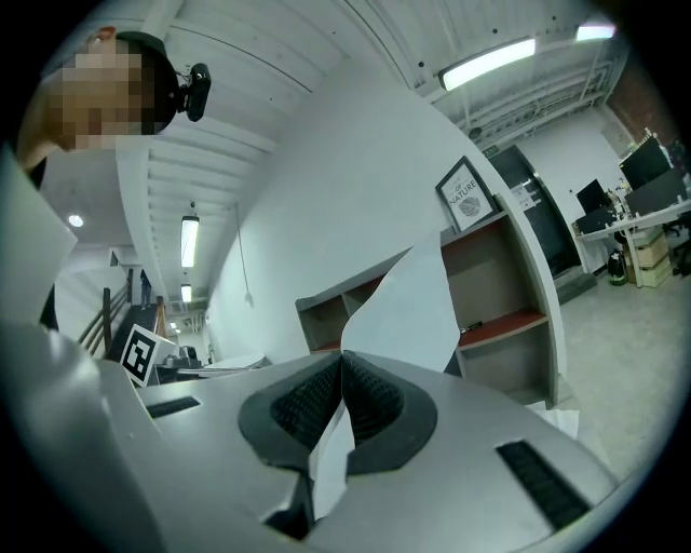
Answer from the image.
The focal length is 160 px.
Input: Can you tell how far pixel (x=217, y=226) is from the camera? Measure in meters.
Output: approx. 2.007 m
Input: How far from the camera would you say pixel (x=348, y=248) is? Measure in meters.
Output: approx. 0.738 m
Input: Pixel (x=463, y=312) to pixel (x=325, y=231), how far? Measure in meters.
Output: approx. 0.701 m
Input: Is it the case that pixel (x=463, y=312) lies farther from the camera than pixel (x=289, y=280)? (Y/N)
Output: N
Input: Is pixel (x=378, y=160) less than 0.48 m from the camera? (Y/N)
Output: N
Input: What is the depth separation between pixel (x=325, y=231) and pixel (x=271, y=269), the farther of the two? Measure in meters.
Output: approx. 0.369 m
